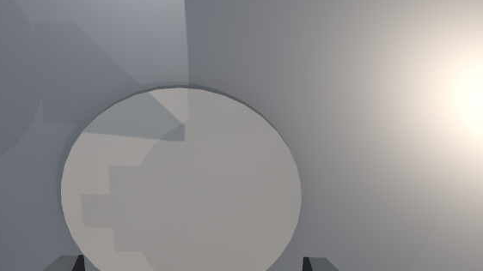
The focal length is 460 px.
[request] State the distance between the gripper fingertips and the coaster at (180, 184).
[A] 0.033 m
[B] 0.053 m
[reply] [B] 0.053 m
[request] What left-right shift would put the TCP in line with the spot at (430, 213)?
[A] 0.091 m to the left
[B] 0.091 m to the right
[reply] [B] 0.091 m to the right
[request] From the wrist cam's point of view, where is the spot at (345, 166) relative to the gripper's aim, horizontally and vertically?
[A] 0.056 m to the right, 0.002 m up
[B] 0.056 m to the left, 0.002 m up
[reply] [A] 0.056 m to the right, 0.002 m up
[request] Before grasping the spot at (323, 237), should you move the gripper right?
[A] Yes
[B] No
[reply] [A] Yes
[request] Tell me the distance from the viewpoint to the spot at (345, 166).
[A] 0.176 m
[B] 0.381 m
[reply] [A] 0.176 m
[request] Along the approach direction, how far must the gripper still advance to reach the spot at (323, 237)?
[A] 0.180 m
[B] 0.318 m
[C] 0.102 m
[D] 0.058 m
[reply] [D] 0.058 m
